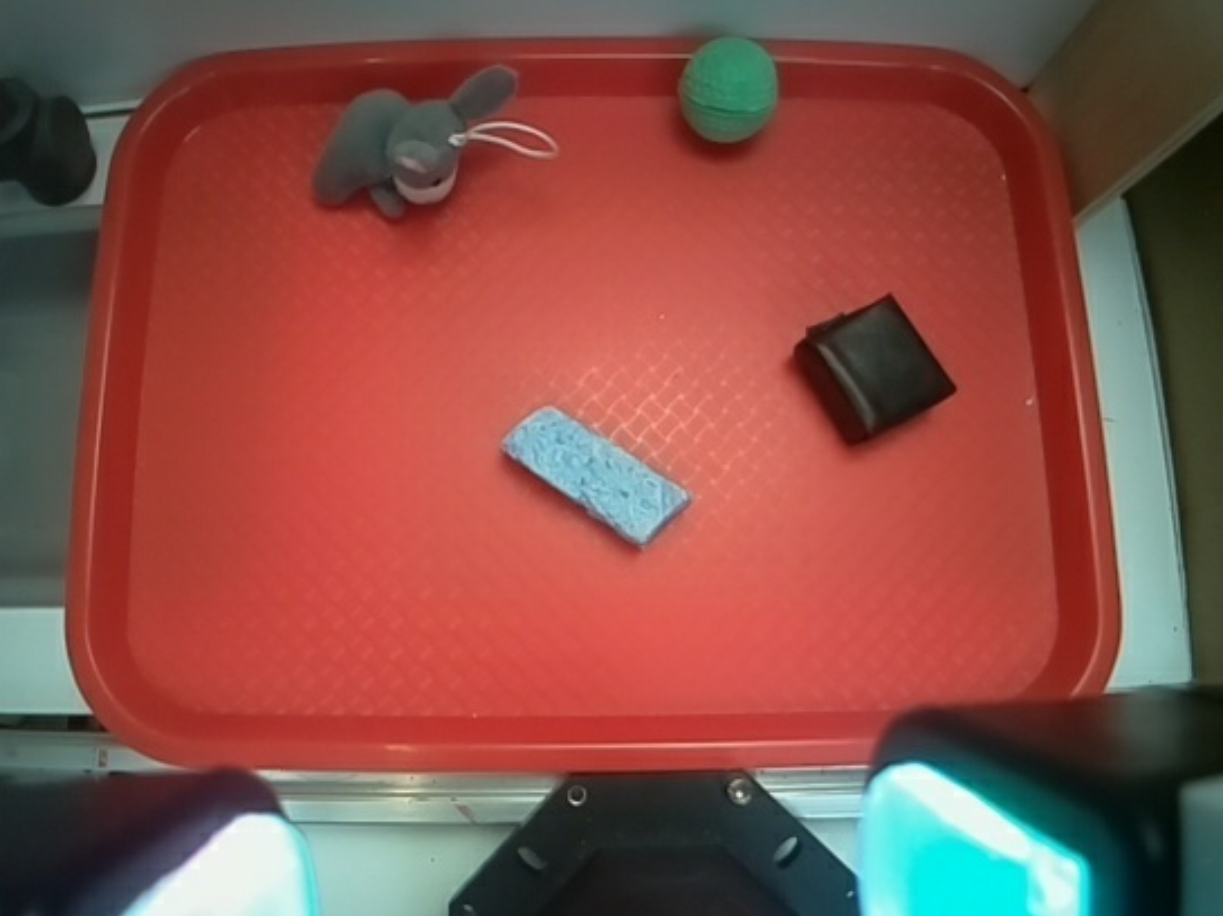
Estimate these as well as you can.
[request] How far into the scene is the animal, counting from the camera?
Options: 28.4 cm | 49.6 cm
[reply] 28.4 cm
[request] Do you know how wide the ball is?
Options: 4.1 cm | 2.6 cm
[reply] 4.1 cm
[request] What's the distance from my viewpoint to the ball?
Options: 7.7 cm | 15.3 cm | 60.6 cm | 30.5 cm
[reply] 30.5 cm
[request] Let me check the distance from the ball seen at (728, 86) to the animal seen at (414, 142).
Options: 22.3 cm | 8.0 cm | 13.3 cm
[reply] 13.3 cm
